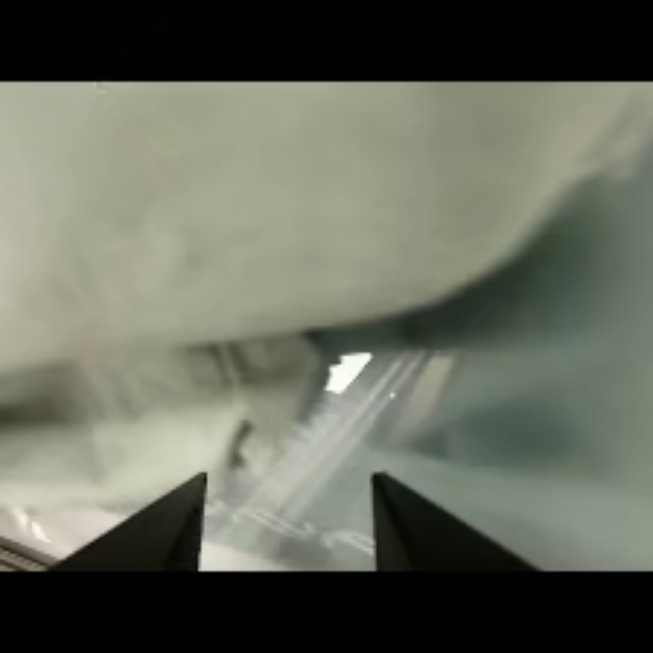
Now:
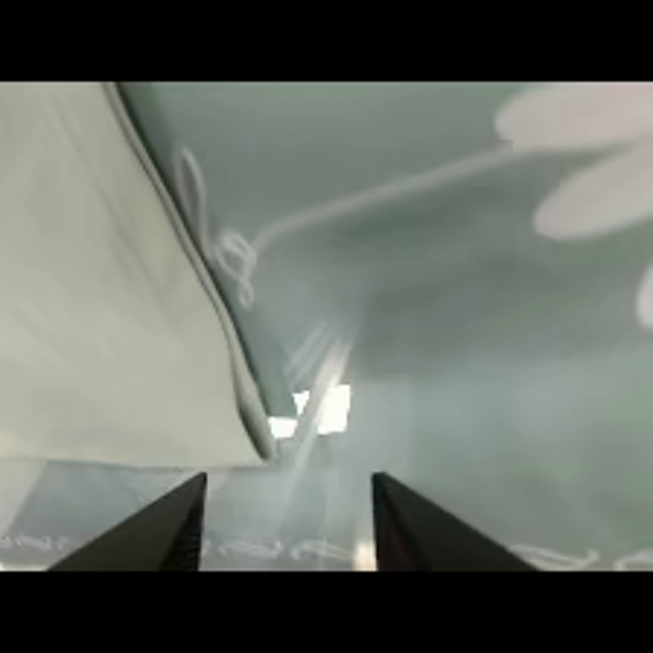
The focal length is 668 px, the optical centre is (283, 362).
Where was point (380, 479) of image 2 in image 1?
on the gripper
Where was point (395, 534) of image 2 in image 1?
on the gripper
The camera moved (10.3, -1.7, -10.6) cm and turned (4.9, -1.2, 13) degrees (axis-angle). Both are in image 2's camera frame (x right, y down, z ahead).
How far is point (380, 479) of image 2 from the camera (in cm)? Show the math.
Same point in image 1: it moves with the camera, so can't triangulate
Depth by eye ≈ 19.0 cm
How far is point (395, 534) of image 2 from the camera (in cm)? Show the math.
Same point in image 1: it moves with the camera, so can't triangulate
Depth by eye ≈ 17.0 cm
